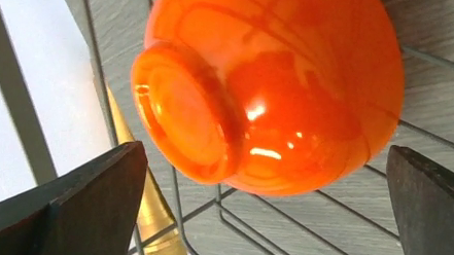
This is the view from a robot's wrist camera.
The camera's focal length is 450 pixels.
> Would driving the gripper straight ahead miss the orange bowl at pixel (268,74) by a margin greater than 1 centimetre?
Yes.
> After the gripper moves 2 centimetres in its pointing direction, are the fingertips short of the point level with the orange bowl at pixel (268,74)?
No.
